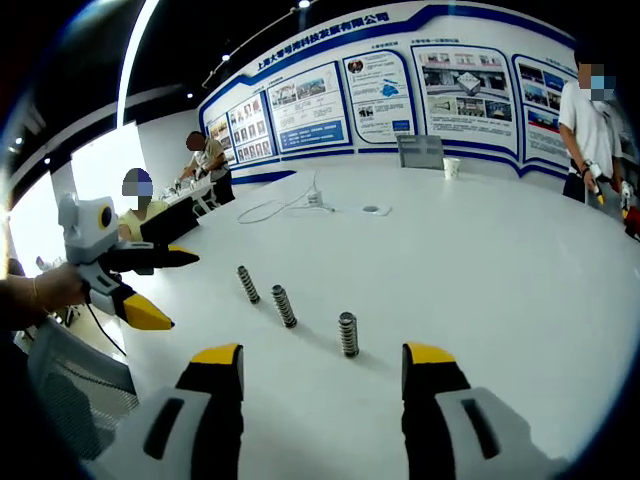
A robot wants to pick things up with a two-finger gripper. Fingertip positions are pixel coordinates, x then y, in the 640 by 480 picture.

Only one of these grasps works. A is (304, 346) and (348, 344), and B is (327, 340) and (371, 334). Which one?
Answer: B

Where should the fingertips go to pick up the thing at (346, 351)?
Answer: [[326, 335], [373, 338]]

